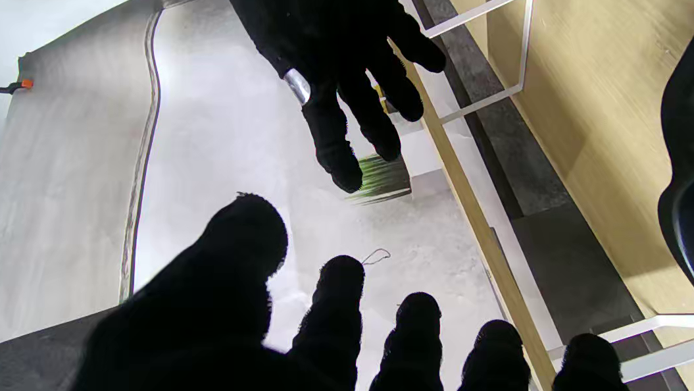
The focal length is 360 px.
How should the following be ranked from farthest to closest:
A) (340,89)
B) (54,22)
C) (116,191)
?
(54,22) → (116,191) → (340,89)

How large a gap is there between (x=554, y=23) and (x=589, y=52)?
50 millimetres

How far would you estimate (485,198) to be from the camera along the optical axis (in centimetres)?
55.2

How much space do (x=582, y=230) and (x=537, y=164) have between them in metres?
0.121

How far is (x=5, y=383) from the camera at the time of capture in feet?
1.908

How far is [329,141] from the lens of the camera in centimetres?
20.7

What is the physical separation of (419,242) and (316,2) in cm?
41.1

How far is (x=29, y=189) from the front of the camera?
75.3 cm

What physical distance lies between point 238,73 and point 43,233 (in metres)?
0.480

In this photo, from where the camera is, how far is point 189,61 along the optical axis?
2.726 feet

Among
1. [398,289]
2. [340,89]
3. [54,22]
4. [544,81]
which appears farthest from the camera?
[54,22]

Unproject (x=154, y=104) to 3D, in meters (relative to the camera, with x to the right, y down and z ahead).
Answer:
(-0.413, -0.197, 0.792)

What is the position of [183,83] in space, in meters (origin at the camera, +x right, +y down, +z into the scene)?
(-0.356, -0.245, 0.801)

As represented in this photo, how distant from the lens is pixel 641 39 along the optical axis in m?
0.218

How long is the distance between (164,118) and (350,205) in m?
0.460

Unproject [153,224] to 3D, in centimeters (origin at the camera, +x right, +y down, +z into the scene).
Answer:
(-34.2, 5.0, 65.6)

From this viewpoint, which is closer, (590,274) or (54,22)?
(590,274)

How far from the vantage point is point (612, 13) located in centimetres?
23.3

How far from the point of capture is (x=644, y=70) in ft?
0.737

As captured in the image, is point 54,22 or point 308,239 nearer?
point 308,239

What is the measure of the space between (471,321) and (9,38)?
1.359m

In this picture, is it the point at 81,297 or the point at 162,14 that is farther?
the point at 162,14

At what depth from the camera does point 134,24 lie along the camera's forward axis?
94.1cm
